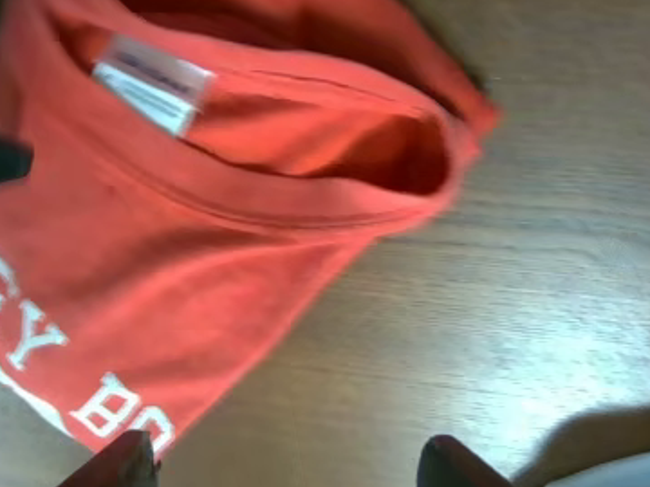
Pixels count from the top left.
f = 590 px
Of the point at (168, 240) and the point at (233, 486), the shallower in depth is the point at (168, 240).
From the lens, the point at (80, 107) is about 23.3 cm away.
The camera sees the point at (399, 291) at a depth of 26.7 cm.
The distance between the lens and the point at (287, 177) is 23.8 cm.
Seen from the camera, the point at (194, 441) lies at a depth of 31.2 cm.
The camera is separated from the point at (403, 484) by 31.0 cm.
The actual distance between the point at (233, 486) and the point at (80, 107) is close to 21.6 cm.
